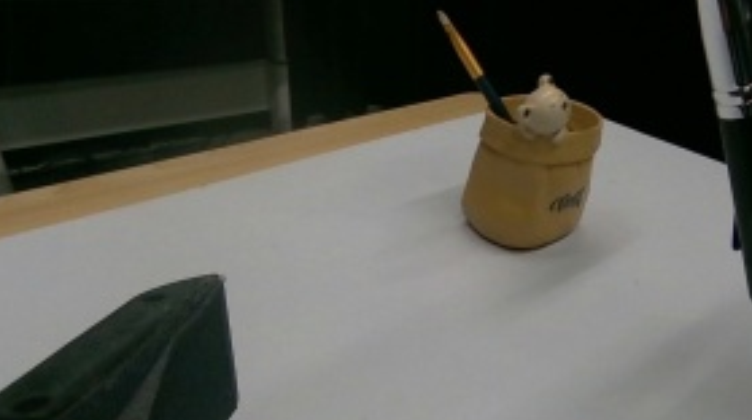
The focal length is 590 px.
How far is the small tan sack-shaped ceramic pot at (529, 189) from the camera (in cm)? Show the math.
Real size ≈ 7.3 cm
Edge pixels: (475, 157), (587, 187)
Size in the image = √((587 − 475)² + (187 − 157)²) = 116 px
Depth = focal length × real size ÷ size in the image = 590 × 7.3 ÷ 116 = 37.1 cm
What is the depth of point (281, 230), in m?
0.37
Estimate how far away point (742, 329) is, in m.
0.33
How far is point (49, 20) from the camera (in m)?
1.35
